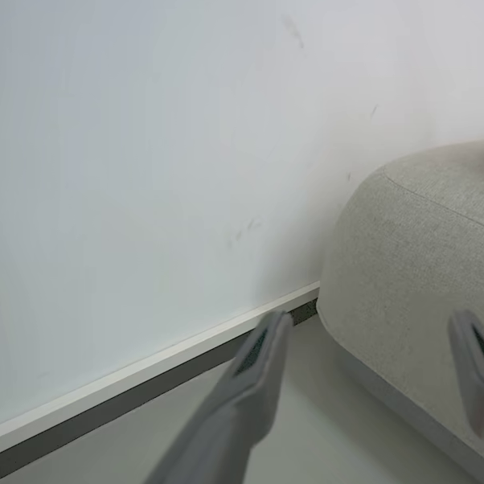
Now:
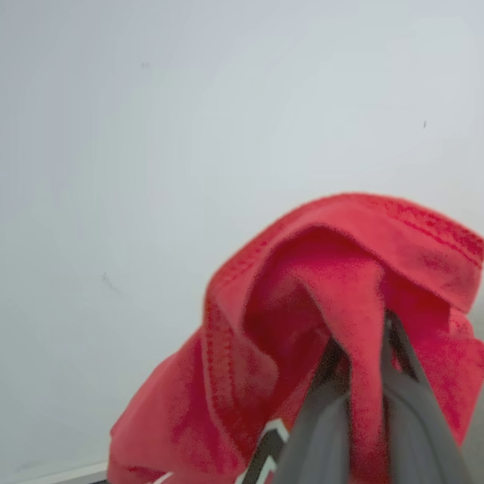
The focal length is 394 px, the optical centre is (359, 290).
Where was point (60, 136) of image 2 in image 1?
out of view
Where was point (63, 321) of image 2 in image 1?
out of view
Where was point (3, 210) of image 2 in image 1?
out of view
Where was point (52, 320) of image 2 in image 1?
out of view
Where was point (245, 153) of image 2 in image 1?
out of view
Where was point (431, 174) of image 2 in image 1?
out of view
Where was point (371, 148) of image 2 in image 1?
out of view
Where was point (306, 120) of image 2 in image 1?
out of view
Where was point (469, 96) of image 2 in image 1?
out of view
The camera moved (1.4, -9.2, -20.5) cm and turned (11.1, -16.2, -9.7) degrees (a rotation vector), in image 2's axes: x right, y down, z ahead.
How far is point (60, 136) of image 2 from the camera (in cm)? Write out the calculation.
In image 1: out of view, so can't triangulate
Depth ≈ 38.4 cm
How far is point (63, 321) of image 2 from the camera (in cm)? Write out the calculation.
In image 1: out of view, so can't triangulate
Depth ≈ 46.8 cm
